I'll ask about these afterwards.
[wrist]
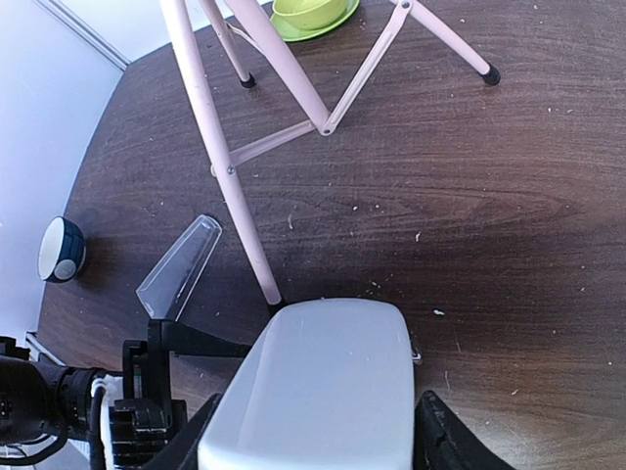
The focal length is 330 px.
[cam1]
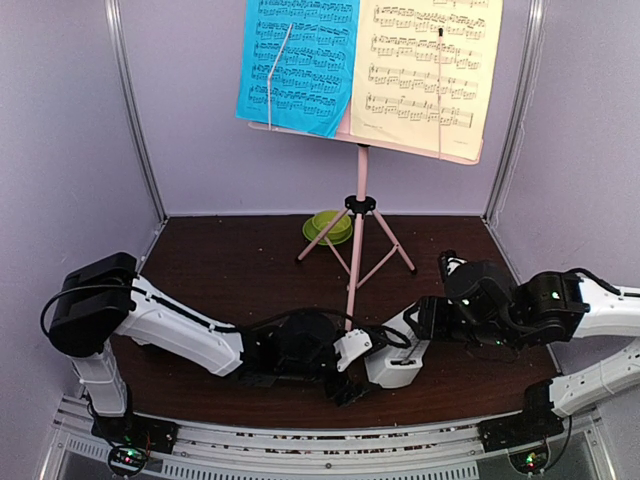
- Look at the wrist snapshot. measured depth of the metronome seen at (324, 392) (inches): 3.3
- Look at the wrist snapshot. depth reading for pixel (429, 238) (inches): 11.0
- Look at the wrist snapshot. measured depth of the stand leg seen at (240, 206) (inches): 8.8
